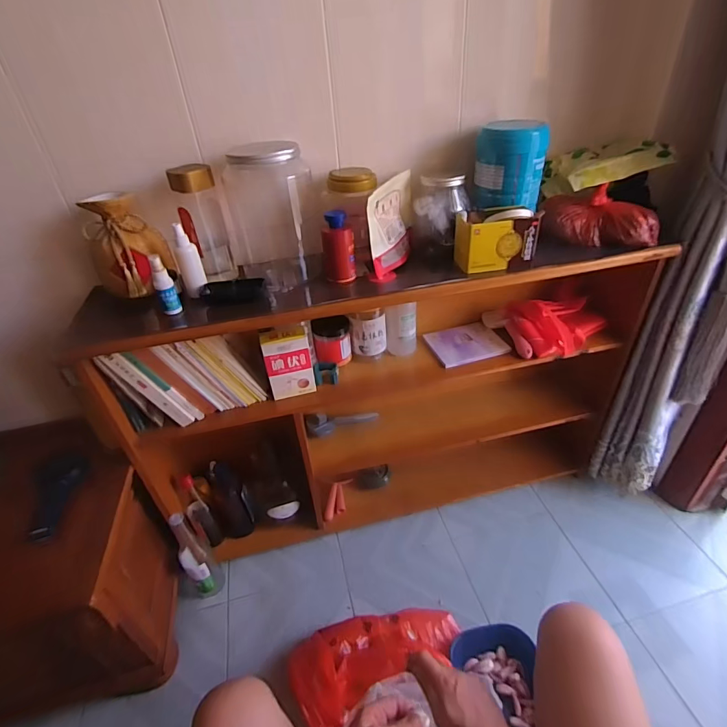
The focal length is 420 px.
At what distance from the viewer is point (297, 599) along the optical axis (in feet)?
3.493

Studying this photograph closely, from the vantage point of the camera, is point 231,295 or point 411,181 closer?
point 231,295

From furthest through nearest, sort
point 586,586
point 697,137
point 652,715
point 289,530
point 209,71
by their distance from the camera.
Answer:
point 289,530
point 586,586
point 652,715
point 697,137
point 209,71

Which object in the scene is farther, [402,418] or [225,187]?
[402,418]

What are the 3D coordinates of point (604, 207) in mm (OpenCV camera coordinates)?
(475, -308, 817)

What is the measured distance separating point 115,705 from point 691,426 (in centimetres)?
151.7

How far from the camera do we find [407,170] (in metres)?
0.839

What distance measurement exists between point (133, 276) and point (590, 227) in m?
0.871

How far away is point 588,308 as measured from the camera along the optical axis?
3.296 feet

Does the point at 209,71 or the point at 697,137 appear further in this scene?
the point at 697,137

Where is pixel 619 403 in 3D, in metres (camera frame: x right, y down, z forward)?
(0.656, 0.102, 1.066)

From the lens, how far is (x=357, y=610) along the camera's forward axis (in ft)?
3.359

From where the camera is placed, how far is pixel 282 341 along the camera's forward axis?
82.8 cm

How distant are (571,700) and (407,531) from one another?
714mm

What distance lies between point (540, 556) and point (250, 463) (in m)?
0.816

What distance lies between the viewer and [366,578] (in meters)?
1.088

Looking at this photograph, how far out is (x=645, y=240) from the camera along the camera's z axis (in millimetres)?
802

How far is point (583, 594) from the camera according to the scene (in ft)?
3.317

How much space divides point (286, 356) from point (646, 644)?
1.022 meters

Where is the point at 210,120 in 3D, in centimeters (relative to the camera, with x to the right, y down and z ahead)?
(-27.0, -43.0, 73.3)

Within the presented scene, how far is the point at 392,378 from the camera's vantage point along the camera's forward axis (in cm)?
105.0

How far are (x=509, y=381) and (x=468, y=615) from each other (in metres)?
0.607

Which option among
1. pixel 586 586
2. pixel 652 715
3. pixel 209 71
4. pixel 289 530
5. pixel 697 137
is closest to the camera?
pixel 209 71
